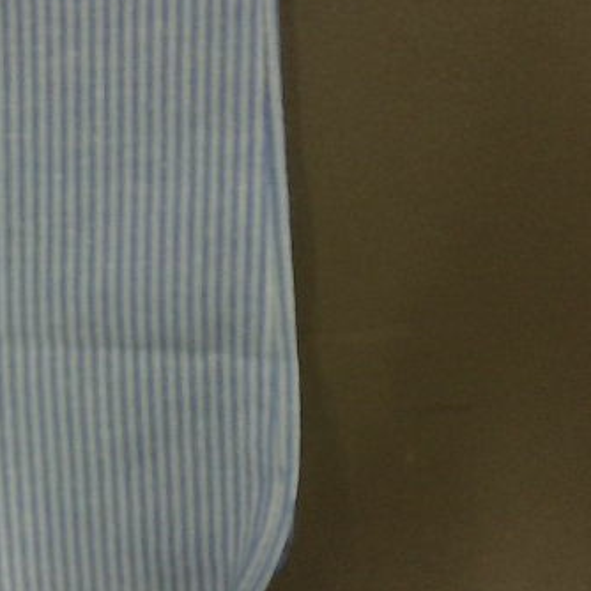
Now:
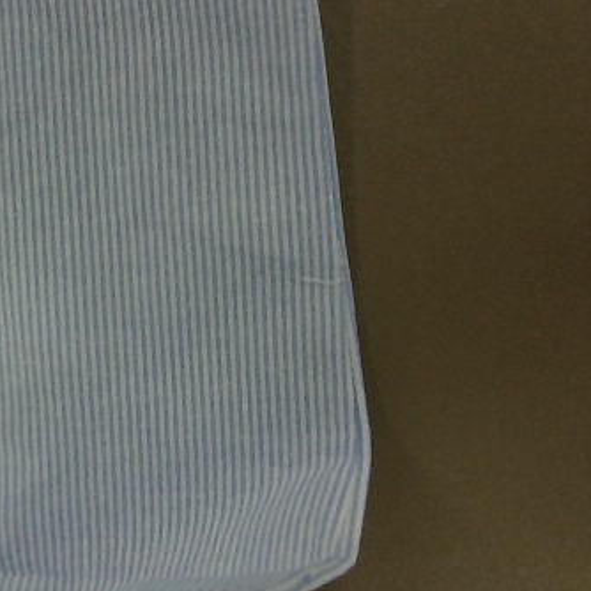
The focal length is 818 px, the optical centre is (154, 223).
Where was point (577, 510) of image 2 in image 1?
[566, 263]
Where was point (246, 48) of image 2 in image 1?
out of view
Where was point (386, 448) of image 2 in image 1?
[305, 166]
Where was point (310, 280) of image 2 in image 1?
out of view
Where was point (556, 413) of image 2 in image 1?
[552, 121]
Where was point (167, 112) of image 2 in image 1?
out of view
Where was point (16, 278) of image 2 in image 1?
out of view
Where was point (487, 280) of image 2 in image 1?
out of view
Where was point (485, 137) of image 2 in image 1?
out of view
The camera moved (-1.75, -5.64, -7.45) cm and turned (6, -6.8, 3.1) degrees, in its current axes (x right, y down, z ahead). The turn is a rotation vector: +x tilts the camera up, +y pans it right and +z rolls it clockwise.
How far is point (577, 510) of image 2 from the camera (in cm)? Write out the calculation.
Match in image 1: (566, 263)
Lens distortion: small
With the camera's turn undone = (566, 263) rotated by (-6, 6.8, -3.1) degrees = (705, 329)
Shift in y = 329 - 510 = -181 px
Pixels from centre = 329 - 223 = 106 px
Depth = (focal length * move down - pixels from centre * move ahead) / shift = (818 * (-5.64) - 106 * (-7.45)) / (-181) = (-4613.52 - (-789.7)) / (-181) = -3823.82 / (-181) = 21.1 cm
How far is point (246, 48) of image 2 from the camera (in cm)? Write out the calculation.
Match in image 1: out of view, so can't triangulate
Estimated depth ≈ 21.6 cm
